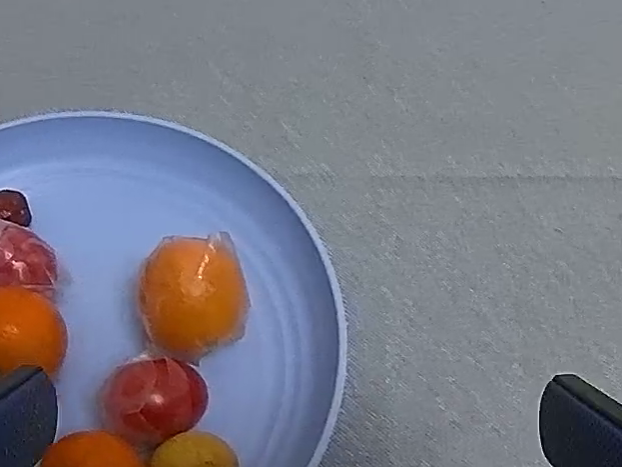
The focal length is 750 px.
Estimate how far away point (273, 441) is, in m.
0.233
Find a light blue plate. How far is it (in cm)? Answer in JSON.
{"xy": [108, 183], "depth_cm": 29.7}
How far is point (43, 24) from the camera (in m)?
0.377
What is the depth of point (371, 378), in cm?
26.0
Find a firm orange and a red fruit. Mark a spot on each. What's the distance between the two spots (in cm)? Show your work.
Firm orange: at (192, 282), depth: about 24.2 cm
Red fruit: at (153, 399), depth: about 22.5 cm
Offset in the image plane: about 3.7 cm
Depth offset = 24.2 - 22.5 = 1.7 cm
Straight-line distance = sqrt(offset in the image plane^2 + depth offset^2) = sqrt(3.7^2 + 1.7^2) = 4.1 cm
